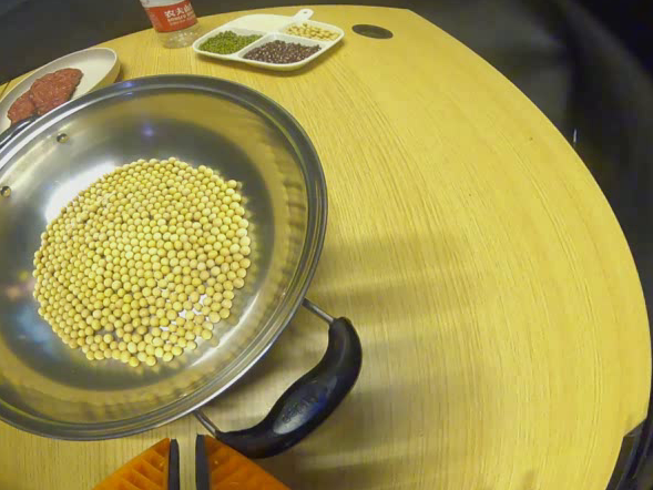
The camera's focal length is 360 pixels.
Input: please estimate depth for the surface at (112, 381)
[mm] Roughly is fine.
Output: It's about 163 mm away.
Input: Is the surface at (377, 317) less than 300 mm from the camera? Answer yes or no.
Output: Yes
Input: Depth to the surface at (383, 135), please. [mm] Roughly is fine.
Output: Roughly 302 mm.
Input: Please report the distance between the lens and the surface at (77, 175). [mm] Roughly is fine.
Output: Close to 228 mm.
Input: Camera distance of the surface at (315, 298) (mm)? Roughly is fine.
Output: Somewhere near 223 mm.
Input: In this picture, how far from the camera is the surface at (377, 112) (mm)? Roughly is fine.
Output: 319 mm or so.
